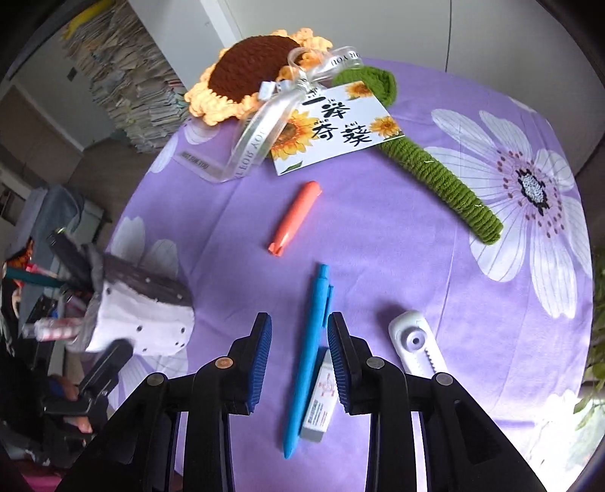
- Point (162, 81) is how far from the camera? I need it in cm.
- 62.3 centimeters
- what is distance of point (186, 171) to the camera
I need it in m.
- 0.240 meters
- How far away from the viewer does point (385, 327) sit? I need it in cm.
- 14.2 centimeters
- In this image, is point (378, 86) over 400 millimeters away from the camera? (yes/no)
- no
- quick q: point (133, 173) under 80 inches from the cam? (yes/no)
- yes
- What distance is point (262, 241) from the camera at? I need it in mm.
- 183 millimeters
